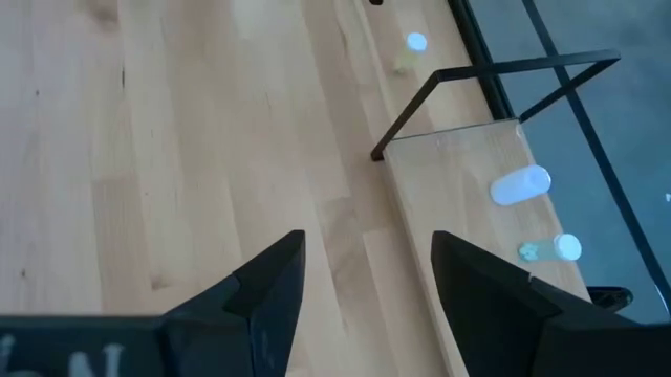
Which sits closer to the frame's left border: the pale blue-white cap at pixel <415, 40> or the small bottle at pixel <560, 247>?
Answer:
the pale blue-white cap
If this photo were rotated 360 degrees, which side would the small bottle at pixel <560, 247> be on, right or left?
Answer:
right
